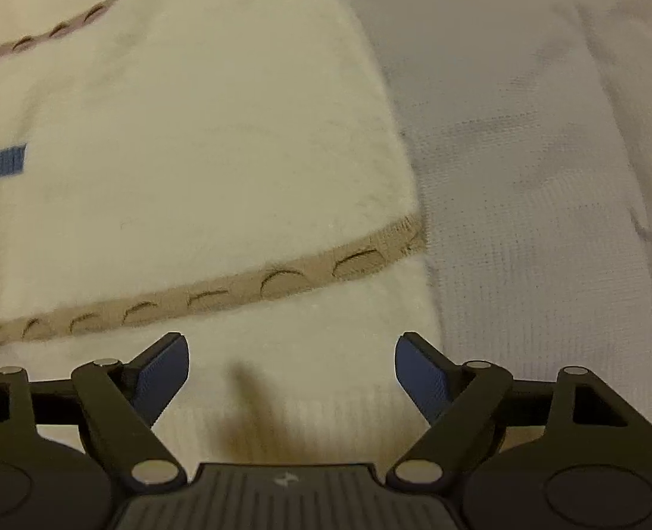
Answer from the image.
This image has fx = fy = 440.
Could you estimate how far the point at (x=350, y=432) is from the camera?
[a] 4.9 inches
[b] 7.2 inches
[c] 10.5 inches
Answer: [b] 7.2 inches
Could you estimate how far the point at (x=202, y=87) is from the camera?
[a] 18.7 inches
[b] 5.7 inches
[c] 12.6 inches
[d] 8.4 inches
Answer: [d] 8.4 inches
Could you estimate how far the point at (x=621, y=217) is from the camera?
[a] 26.6 inches
[b] 13.4 inches
[c] 6.8 inches
[d] 3.4 inches
Answer: [c] 6.8 inches
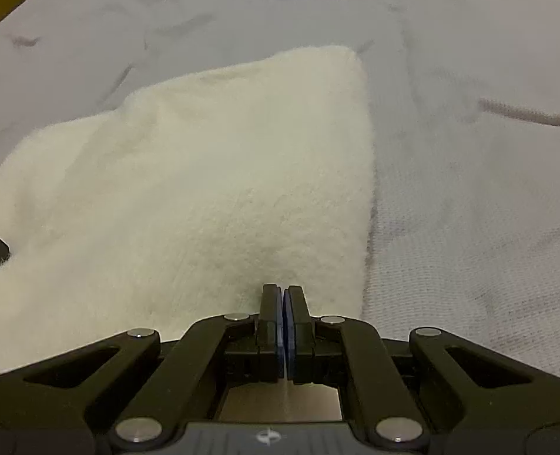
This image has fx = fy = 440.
Could you estimate how far the point at (x=501, y=12) is from the camera?
[a] 15.6 inches
[b] 34.0 inches
[c] 162.6 inches
[d] 74.4 inches
Answer: [a] 15.6 inches
Could you estimate how far the point at (x=482, y=107) is from the camera?
[a] 5.8 inches
[b] 11.6 inches
Answer: [b] 11.6 inches
Could you estimate how far the point at (x=426, y=237) is from the camera?
[a] 15.0 inches
[b] 26.4 inches
[c] 8.5 inches
Answer: [c] 8.5 inches
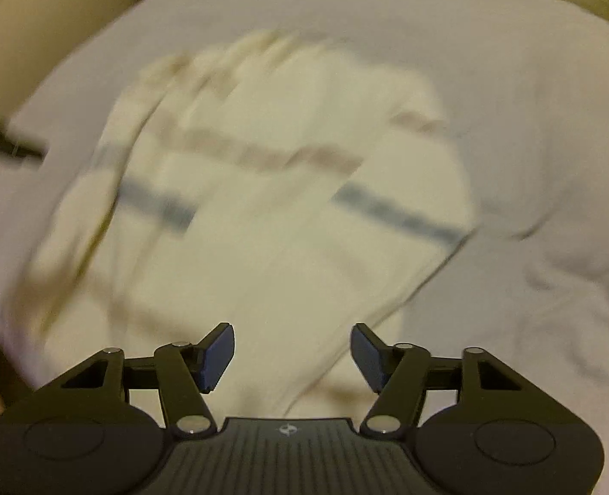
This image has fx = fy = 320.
Could you estimate how far the point at (x=184, y=115) is from the camera?
[a] 104.3 inches
[b] 15.2 inches
[c] 54.9 inches
[d] 28.9 inches
Answer: [b] 15.2 inches
Could you estimate how far the point at (x=354, y=121) is from the camera?
[a] 29.9 inches
[b] 13.7 inches
Answer: [b] 13.7 inches
Could you estimate how far the point at (x=107, y=140) is from the camera?
[a] 33.2 inches
[b] 22.2 inches
[c] 14.8 inches
[d] 9.9 inches
Answer: [c] 14.8 inches
